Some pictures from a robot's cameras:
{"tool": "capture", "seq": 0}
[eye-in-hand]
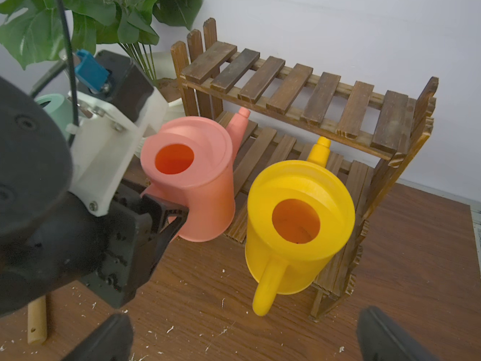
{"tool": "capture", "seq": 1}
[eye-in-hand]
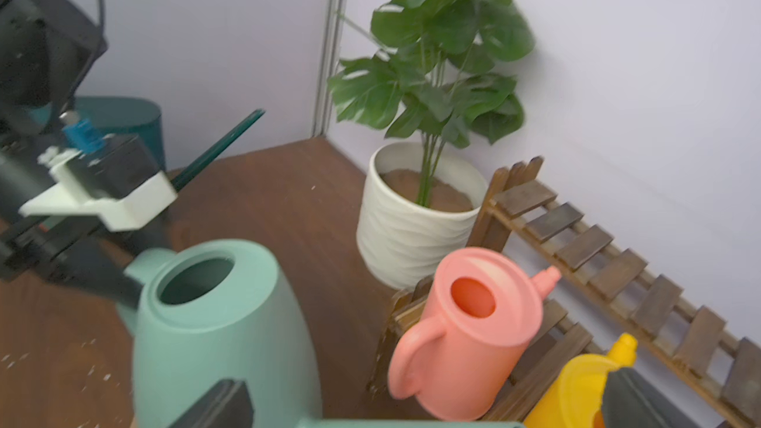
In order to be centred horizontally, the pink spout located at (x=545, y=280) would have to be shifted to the left.
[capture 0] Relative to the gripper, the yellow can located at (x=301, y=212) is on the right.
